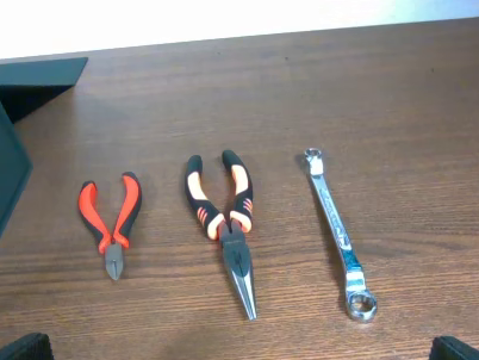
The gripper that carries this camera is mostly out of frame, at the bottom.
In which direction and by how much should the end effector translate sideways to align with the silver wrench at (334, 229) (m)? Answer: right 0.07m
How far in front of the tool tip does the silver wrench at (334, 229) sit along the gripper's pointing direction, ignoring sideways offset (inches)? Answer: 7in
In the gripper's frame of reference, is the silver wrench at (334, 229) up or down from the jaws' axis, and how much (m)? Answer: down 0.06m
